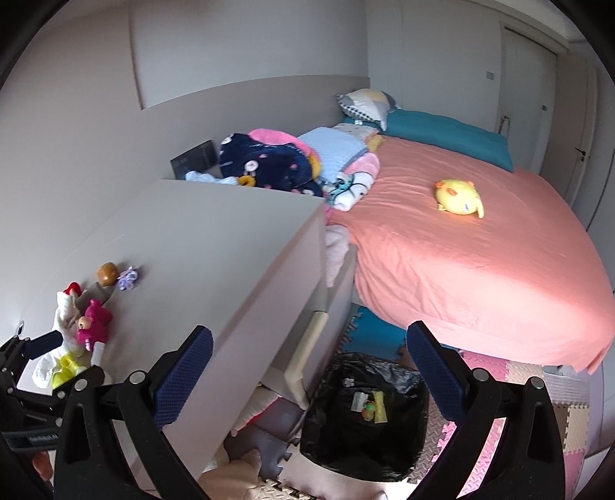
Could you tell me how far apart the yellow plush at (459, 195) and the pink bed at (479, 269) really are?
31.0 cm.

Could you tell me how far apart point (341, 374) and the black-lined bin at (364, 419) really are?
20.8 cm.

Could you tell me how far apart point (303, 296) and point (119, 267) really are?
32.9 cm.

